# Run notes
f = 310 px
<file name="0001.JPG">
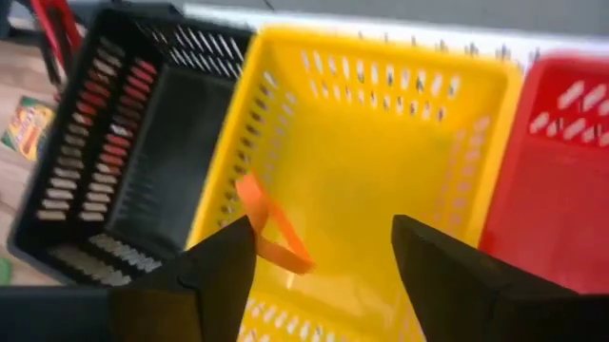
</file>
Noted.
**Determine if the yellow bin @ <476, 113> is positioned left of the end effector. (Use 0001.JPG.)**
no

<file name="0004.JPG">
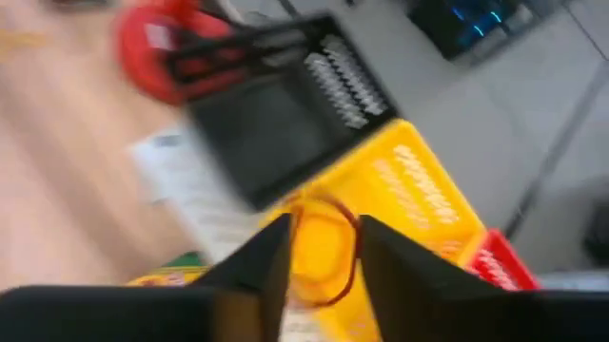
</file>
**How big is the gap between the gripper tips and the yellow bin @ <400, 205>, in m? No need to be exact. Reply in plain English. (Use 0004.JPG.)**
It measures 0.19 meters.

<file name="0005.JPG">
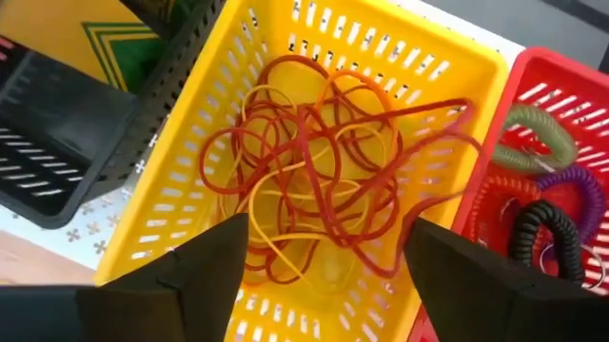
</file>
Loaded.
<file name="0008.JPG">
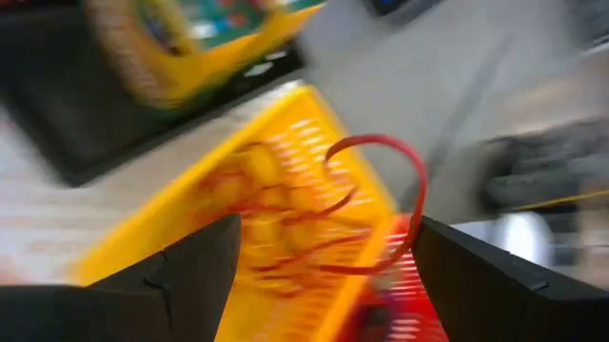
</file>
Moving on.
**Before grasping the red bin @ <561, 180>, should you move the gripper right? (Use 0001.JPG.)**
yes

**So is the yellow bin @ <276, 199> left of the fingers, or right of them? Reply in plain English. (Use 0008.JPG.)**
Going by the photo, left.

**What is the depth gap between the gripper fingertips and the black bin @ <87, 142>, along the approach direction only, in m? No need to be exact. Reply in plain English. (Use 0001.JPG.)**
Around 0.09 meters forward.

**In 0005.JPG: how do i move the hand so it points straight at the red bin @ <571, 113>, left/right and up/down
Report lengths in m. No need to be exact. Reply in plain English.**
Shift 0.11 meters right and 0.03 meters up.

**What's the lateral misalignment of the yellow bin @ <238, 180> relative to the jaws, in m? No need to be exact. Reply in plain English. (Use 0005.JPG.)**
About 0.04 meters left.

